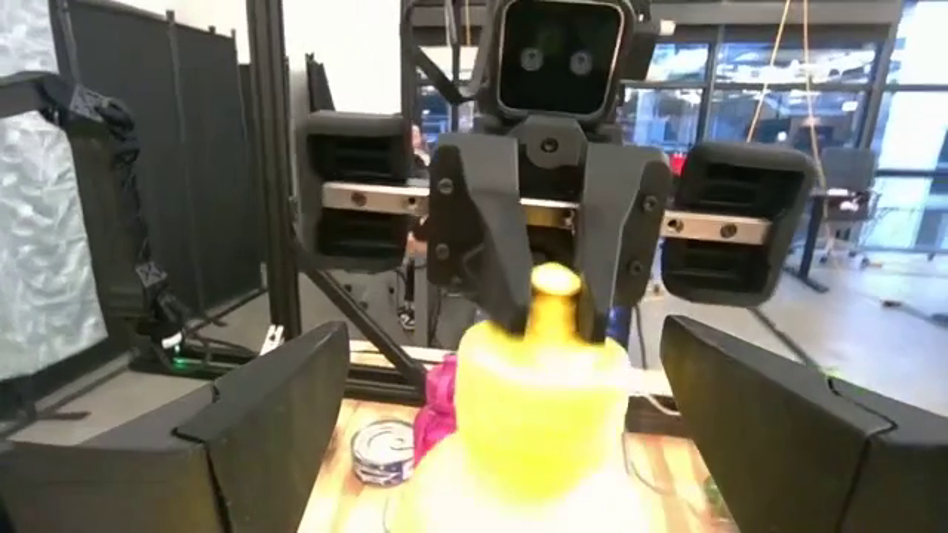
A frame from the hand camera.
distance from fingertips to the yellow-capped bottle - 31 millimetres
